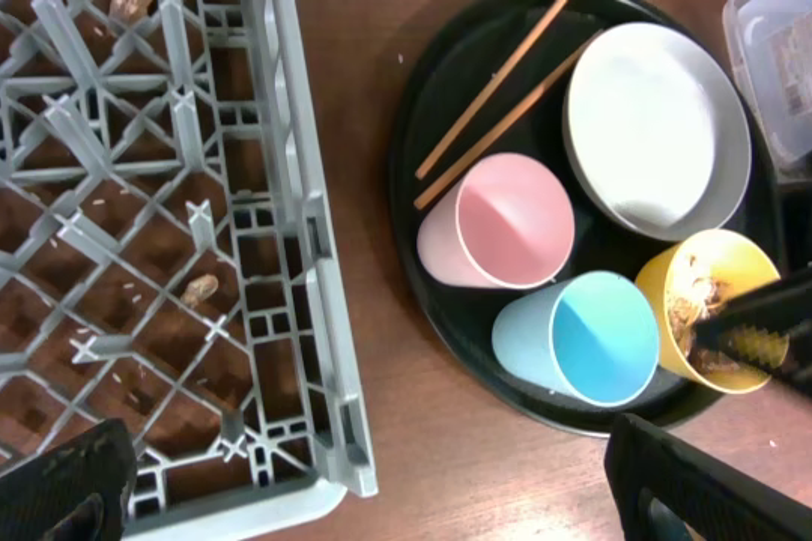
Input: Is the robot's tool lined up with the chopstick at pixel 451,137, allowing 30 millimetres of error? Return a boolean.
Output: false
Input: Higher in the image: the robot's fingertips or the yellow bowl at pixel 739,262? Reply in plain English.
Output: In the image, the yellow bowl at pixel 739,262 appears higher than the robot's fingertips.
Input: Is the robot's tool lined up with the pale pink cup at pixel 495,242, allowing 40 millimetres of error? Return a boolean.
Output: false
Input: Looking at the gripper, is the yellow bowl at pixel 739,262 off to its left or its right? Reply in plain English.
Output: In this image, the yellow bowl at pixel 739,262 sits on the gripper's right.
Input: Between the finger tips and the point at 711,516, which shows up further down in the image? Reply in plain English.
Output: The point at 711,516 is further down in the image.
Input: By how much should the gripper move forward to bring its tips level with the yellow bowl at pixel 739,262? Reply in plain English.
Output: Measured along the approach axis, the fingertips are short of the yellow bowl at pixel 739,262 by 27.4 centimetres.
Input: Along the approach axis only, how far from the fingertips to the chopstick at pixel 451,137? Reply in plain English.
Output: Along the tool axis, the chopstick at pixel 451,137 sits beyond the tool tip by 30.2 centimetres.
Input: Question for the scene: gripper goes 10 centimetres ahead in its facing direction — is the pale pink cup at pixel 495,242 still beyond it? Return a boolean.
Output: true
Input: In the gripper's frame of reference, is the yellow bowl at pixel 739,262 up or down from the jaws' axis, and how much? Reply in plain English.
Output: The up/down move of the end effector in its own frame that lines it up with the yellow bowl at pixel 739,262 is 8.8 centimetres down.
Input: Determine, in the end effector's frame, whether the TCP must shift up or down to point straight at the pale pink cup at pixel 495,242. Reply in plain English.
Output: In the gripper's own frame, the vertical direction toward the pale pink cup at pixel 495,242 is down.
